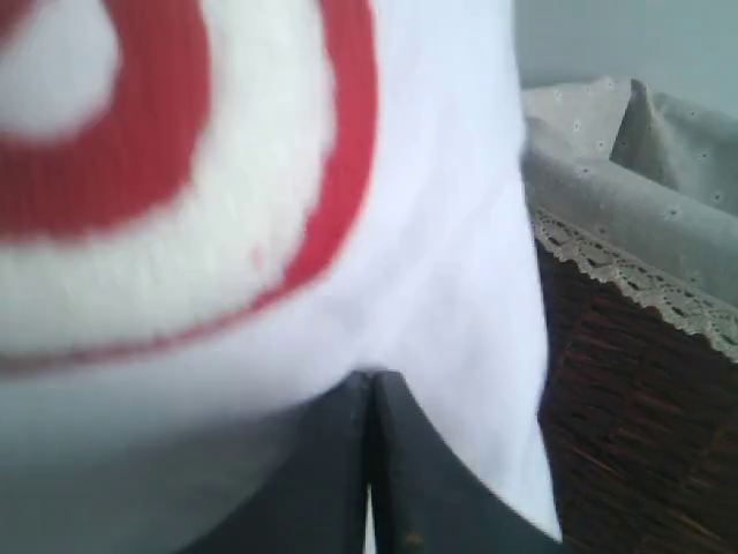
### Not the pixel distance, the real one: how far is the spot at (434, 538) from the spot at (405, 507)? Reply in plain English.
The actual distance between the spot at (434, 538) and the spot at (405, 507) is close to 8 mm.

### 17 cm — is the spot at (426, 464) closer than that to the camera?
Yes.

